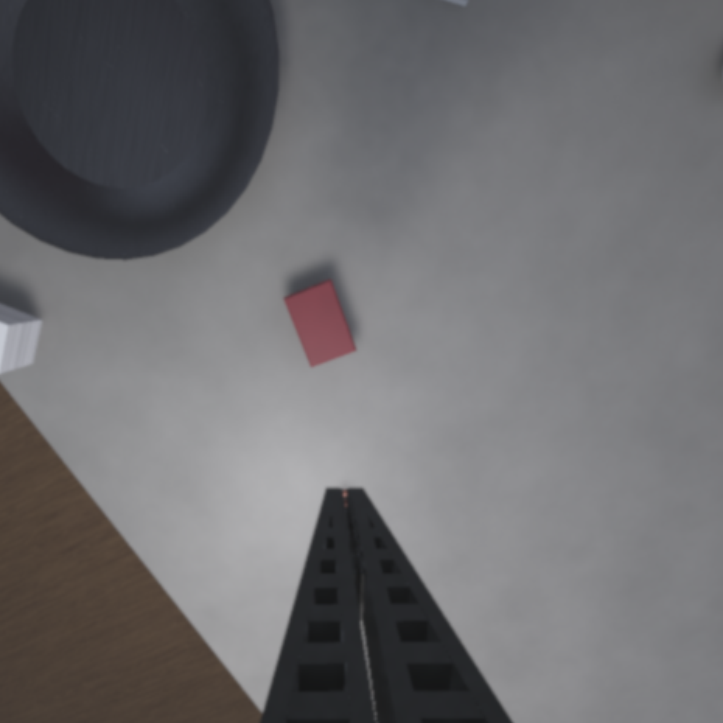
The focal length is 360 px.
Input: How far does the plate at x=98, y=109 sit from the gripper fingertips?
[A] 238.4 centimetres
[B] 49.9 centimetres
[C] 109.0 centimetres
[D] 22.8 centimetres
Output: D
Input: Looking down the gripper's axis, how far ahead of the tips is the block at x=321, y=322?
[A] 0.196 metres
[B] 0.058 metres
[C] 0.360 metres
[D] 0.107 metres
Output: D
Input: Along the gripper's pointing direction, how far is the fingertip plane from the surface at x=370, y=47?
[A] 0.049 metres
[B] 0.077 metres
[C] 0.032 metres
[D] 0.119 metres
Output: D
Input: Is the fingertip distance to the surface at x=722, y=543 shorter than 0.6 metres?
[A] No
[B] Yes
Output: B
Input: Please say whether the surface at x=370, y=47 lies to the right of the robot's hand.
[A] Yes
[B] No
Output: A
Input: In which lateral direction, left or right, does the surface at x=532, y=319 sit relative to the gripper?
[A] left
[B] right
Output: B
